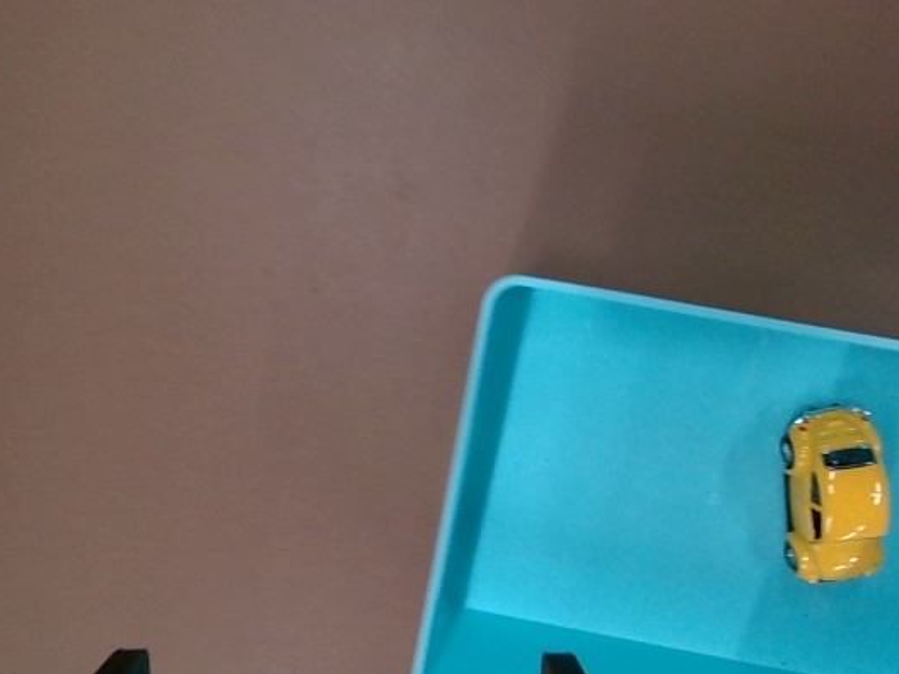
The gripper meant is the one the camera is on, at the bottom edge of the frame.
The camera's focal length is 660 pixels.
Q: For a straight-on approach to the yellow beetle car, what lateral and vertical repositioning does the gripper need first (inches)?
A: 9.5 to the right, 1.2 up
Q: which way to nudge the arm for the teal bin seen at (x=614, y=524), left or right
A: right
Q: Along the approach vector, what's the offset from the TCP to the yellow beetle car (inches)? Digits only.
A: 7.2
Q: Is the teal bin beyond where the jaws end up after a 20 inches advance along their pointing direction?
A: No
